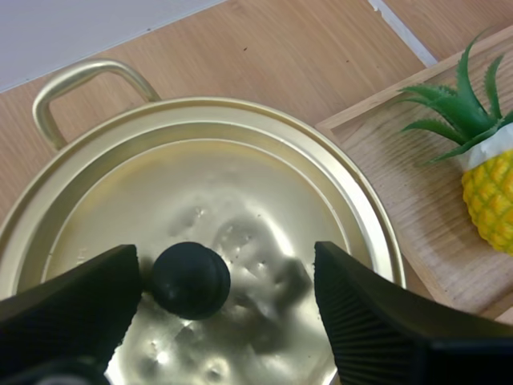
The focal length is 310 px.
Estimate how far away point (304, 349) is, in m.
0.122
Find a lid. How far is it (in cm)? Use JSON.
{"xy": [228, 176], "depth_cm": 14.3}
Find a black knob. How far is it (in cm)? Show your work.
Location: (189, 280)
Endpoints: (174, 313), (206, 247)
Size in the image = sqrt((206 - 174)^2 + (313 - 247)^2) = 73 px
Actual size ≈ 2.4 cm
Depth = focal length * actual size / size in the image = 310 * 2.4 / 73 = 10.2 cm
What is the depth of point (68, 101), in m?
0.231
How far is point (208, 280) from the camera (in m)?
0.100
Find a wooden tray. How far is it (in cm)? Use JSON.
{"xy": [463, 273], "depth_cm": 19.8}
